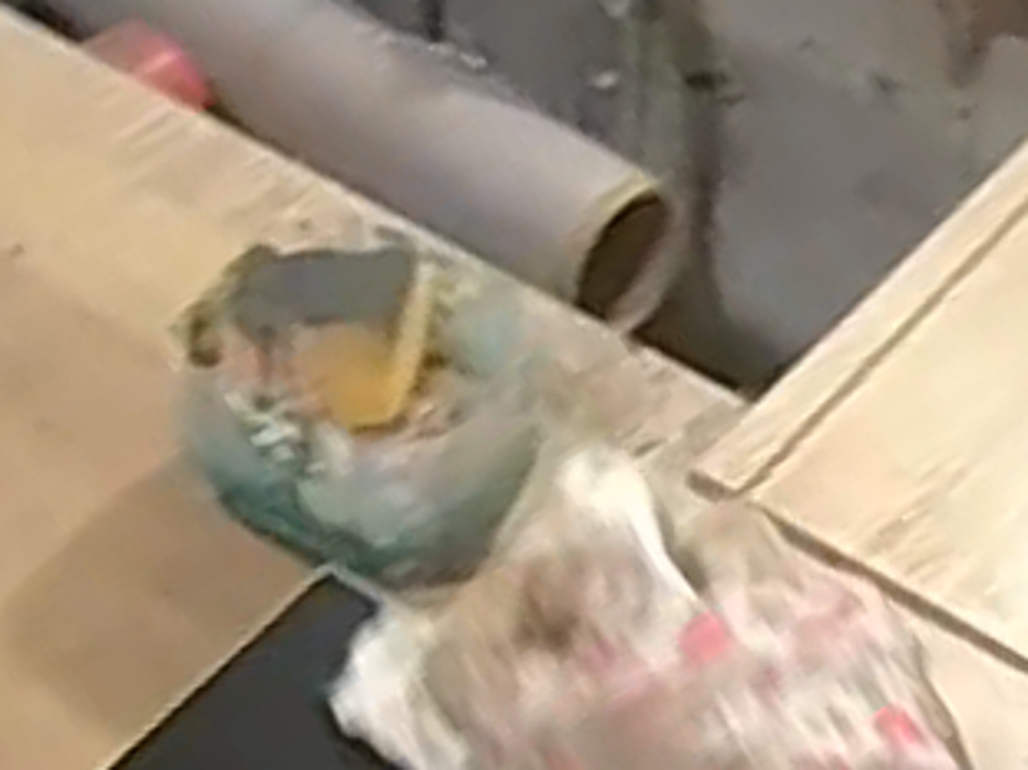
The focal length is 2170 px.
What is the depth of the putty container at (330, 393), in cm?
62.7
